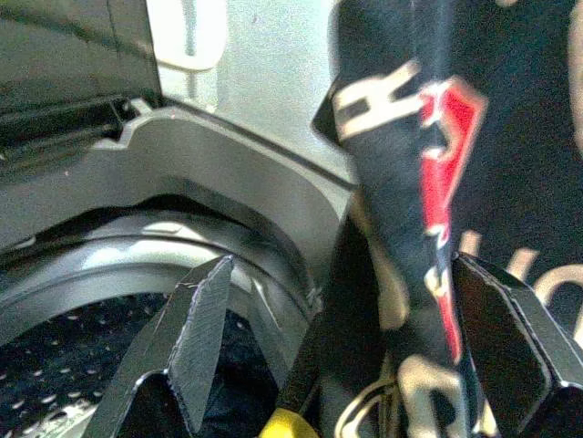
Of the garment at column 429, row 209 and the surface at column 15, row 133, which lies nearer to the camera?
The garment at column 429, row 209 is nearer the lens.
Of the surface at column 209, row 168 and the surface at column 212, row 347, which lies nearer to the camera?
The surface at column 212, row 347 is nearer the lens.
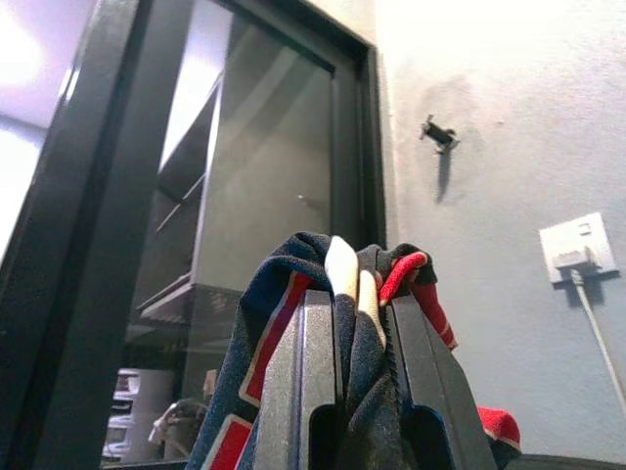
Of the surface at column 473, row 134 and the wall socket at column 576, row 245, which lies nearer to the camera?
The wall socket at column 576, row 245 is nearer the lens.
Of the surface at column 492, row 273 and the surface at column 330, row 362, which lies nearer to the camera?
The surface at column 330, row 362 is nearer the lens.
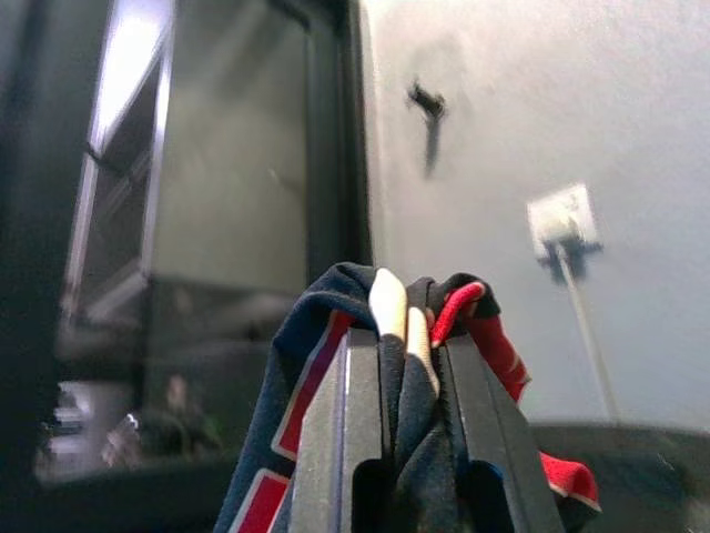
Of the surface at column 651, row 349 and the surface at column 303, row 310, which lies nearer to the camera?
The surface at column 303, row 310 is nearer the lens.
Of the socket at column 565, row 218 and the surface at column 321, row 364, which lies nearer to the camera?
The surface at column 321, row 364 is nearer the lens.
